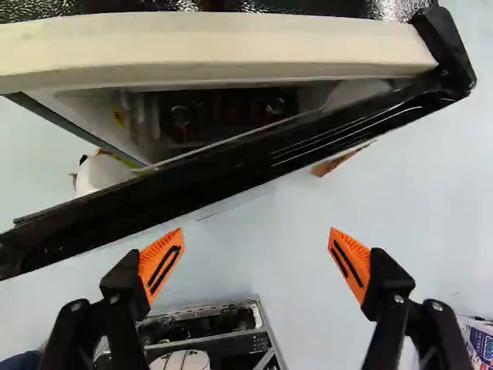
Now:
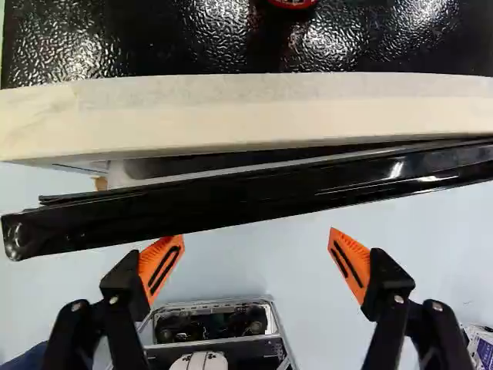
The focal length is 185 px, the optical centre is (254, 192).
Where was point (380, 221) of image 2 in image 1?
[361, 215]
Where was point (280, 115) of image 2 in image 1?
[211, 41]
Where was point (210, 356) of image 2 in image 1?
[191, 353]
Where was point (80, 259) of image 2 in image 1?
[57, 266]
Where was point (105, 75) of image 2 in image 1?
[70, 12]
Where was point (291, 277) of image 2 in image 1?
[278, 276]
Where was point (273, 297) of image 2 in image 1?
[261, 296]
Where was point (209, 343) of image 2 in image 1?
[190, 342]
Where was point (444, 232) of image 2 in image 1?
[424, 224]
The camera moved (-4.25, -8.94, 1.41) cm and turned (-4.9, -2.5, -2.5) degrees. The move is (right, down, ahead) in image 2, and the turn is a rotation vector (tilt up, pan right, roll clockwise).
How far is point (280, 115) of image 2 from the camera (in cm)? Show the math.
In image 1: (211, 41)
Lens distortion: small
Without the rotation = (211, 41) rotated by (4.9, 2.5, 2.5) degrees = (224, 12)
Shift in y = 12 - 115 = -103 px
Pixels from centre = 12 - 192 = -180 px
Depth = (focal length * move down - pixels from centre * move ahead) / shift = (185 * (-8.94) - (-180) * 1.41) / (-103) = (-1653.9 - (-253.8)) / (-103) = -1400.1 / (-103) = 13.6 cm
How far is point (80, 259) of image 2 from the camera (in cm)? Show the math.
In image 1: (57, 266)
Lens distortion: too large to triangulate
Estimated depth: about 83.4 cm
